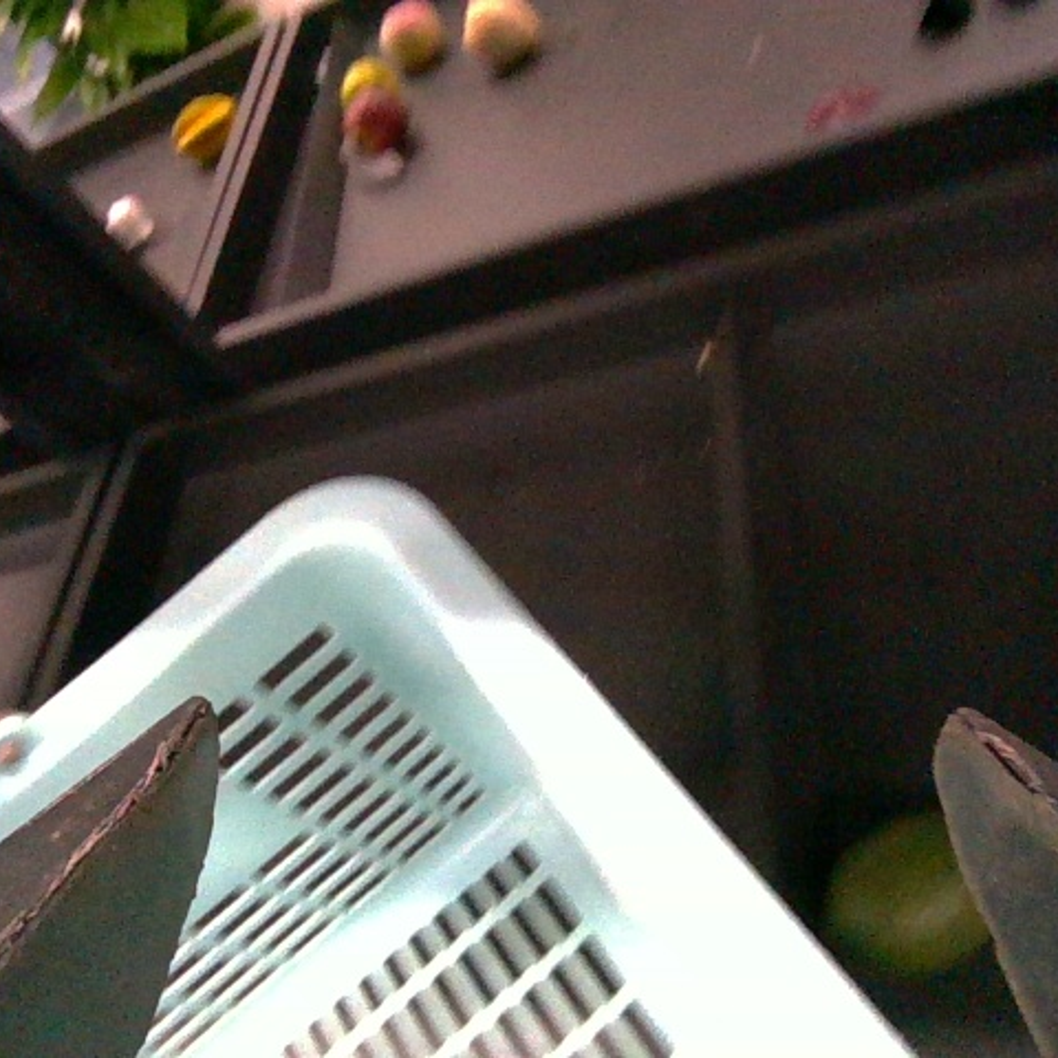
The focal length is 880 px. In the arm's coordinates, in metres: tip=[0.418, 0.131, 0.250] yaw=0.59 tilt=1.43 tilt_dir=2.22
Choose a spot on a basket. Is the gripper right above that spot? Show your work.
Basket: at (457, 865)
Spot straight below the gripper: (715, 1017)
Offset right in the picture: about -0.121 m
Offset up in the picture: about 0.143 m
Picture right, in the arm's axes = (cos(yaw), sin(yaw)) = (cos(0.59), sin(0.59)) = (0.831, 0.556)
Picture up, in the arm's axes = (-sin(yaw), cos(yaw)) = (-0.556, 0.831)
Move = offset right * picture right + offset up * picture up = -0.121 * (0.831, 0.556) + 0.143 * (-0.556, 0.831) = (-0.180, 0.052) m
Goal = tip + move = (0.418, 0.131) + (-0.180, 0.052) = (0.238, 0.183) m
Length of the move = sqrt((-0.180)^2 + 0.052^2) = 0.187 m
Lined up (within 0.02 m)? 0.187 >= 0.02, so no
